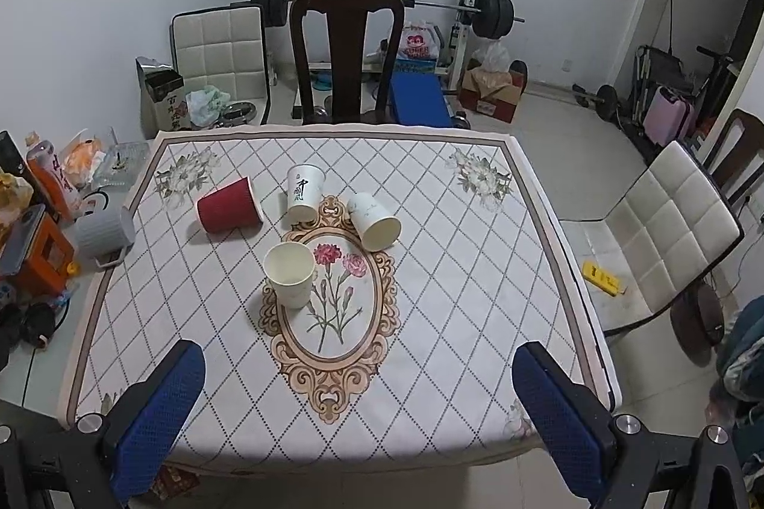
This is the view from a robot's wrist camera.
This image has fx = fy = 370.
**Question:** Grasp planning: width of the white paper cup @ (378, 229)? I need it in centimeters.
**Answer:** 6.0 centimeters

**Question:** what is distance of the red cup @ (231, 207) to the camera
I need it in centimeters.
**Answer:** Approximately 60.2 centimeters.

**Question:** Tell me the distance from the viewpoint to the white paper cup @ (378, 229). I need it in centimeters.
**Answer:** Roughly 60.0 centimeters.

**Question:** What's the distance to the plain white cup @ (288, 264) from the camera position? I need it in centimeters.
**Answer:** Around 52.5 centimeters.

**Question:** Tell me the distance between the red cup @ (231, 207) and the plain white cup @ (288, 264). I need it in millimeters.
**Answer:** Around 163 millimeters.

